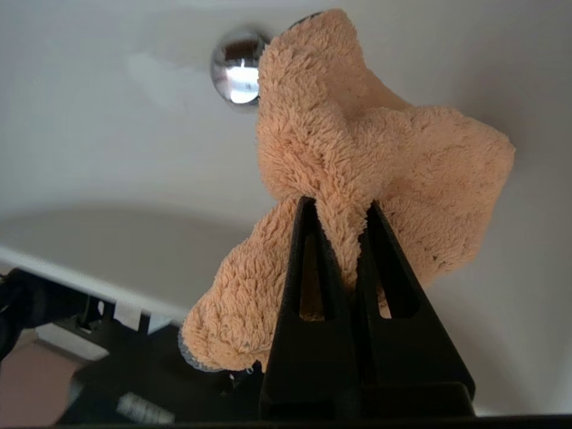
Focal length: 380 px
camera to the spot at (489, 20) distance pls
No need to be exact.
about 24 cm
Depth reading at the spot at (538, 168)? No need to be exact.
about 23 cm
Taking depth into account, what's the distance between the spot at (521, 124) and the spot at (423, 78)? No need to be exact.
about 8 cm
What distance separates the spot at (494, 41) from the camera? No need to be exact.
about 24 cm
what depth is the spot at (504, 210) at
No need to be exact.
about 25 cm
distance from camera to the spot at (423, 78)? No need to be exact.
about 28 cm
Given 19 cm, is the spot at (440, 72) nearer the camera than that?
nope
